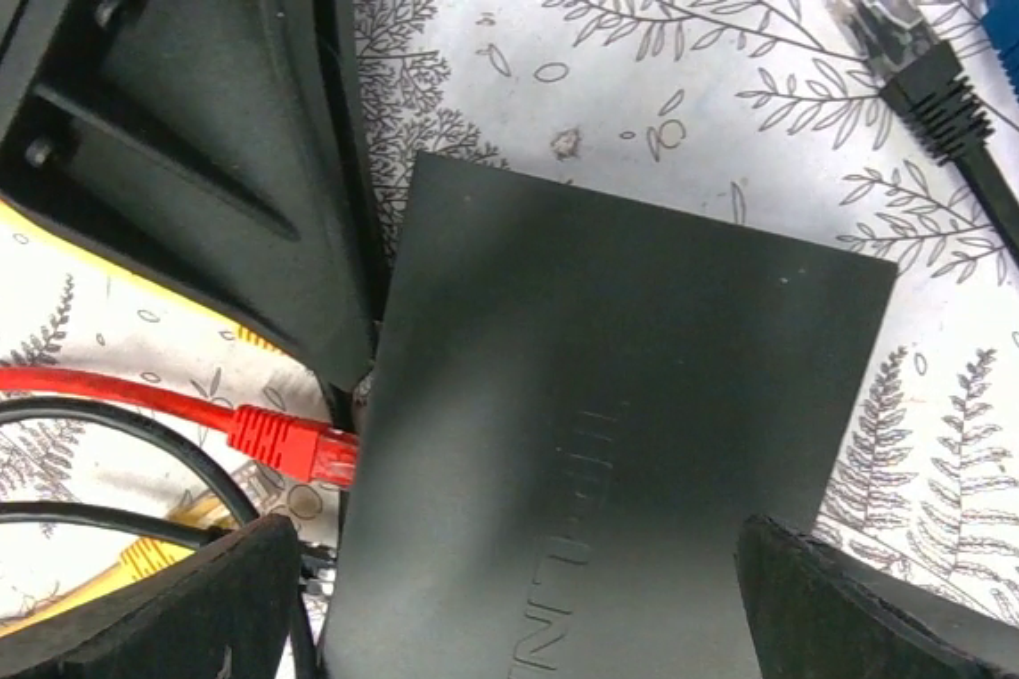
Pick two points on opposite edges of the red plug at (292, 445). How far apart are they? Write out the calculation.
Real span ~ 3.1 cm
Endpoints: (228, 431), (355, 460)
Span in the image = sqrt((355 - 228)**2 + (460 - 431)**2) = 130 px
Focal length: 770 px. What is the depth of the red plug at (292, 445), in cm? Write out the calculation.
Depth = focal length * real span / span in the image = 770 * 3.1 / 130 = 18.4 cm
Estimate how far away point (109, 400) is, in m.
0.19
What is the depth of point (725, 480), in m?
0.16
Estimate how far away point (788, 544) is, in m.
0.12
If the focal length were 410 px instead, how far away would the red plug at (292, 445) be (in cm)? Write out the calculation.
Depth = focal length * real span / span in the image = 410 * 3.1 / 130 = 9.8 cm
